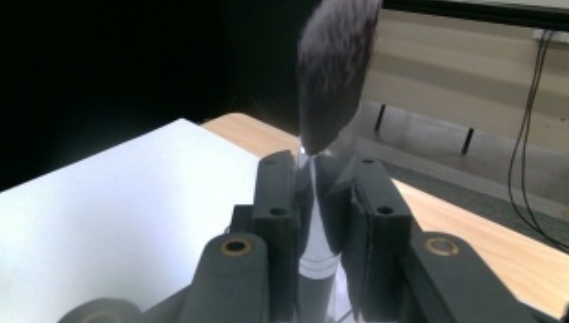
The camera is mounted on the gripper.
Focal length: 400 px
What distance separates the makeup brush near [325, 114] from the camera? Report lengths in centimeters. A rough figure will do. about 7 centimetres
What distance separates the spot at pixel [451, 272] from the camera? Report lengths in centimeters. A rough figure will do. about 6 centimetres
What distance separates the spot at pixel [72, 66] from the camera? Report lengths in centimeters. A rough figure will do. about 83 centimetres
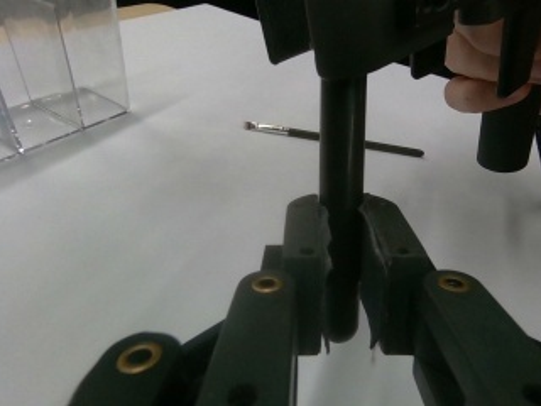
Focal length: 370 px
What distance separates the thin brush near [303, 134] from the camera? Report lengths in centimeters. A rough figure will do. about 29 centimetres
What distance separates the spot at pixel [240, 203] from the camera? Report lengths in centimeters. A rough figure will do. about 22 centimetres
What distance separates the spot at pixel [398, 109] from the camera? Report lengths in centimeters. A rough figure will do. about 36 centimetres
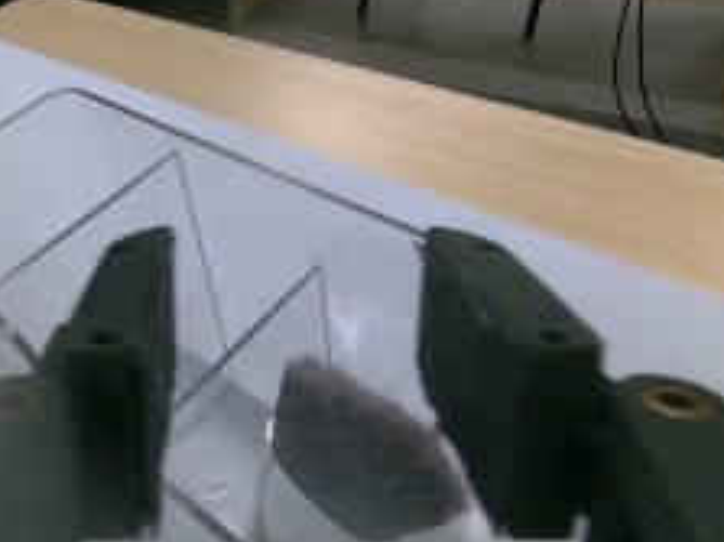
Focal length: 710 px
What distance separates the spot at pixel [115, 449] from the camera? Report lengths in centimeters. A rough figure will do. about 7 centimetres
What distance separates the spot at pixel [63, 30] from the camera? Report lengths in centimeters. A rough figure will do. about 46 centimetres
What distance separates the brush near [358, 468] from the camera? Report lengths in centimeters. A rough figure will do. about 7 centimetres
